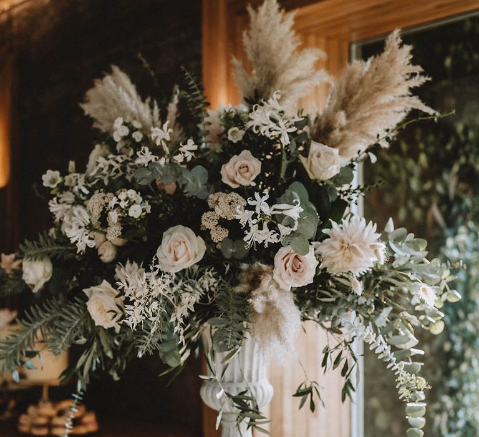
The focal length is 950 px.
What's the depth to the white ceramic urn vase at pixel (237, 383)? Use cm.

Roughly 174.9cm.

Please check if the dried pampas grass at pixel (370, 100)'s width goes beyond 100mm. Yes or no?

yes

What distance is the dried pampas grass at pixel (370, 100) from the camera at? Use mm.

The camera is 1705mm from the dried pampas grass at pixel (370, 100).

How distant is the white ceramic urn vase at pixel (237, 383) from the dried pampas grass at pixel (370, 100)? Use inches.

roughly 22.4in

